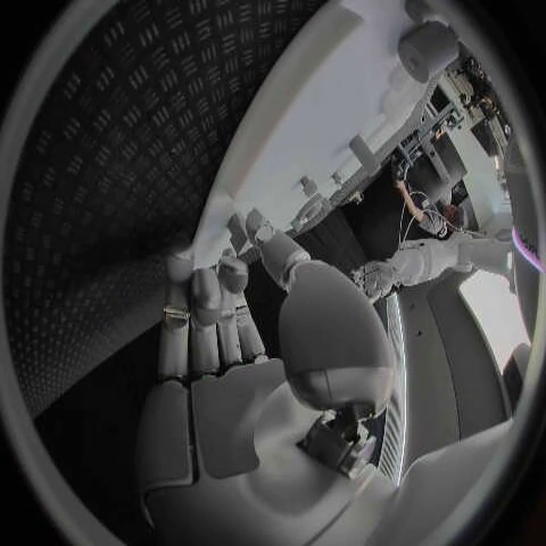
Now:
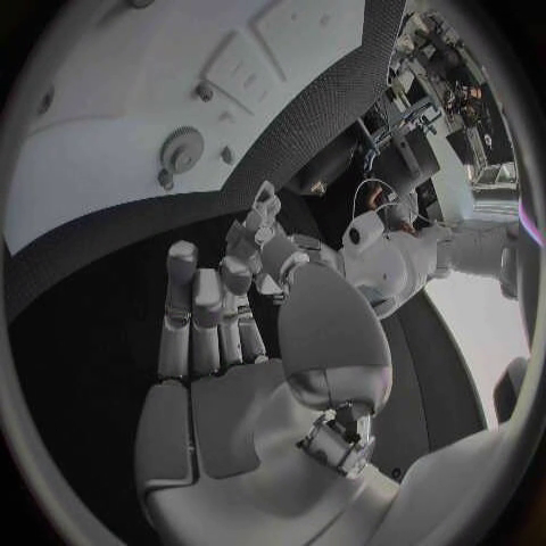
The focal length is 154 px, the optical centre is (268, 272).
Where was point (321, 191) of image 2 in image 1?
[358, 200]
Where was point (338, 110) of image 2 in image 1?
[386, 153]
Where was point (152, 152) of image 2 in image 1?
[298, 212]
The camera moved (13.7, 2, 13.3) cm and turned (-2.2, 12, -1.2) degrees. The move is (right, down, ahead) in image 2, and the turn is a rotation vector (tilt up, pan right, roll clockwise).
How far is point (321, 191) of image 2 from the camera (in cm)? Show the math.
Same point in image 1: (358, 200)
Lens distortion: too large to triangulate
Depth ~ 157.0 cm
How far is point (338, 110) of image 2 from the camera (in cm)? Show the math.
Same point in image 1: (386, 153)
Lens distortion: too large to triangulate
Depth ~ 31.0 cm
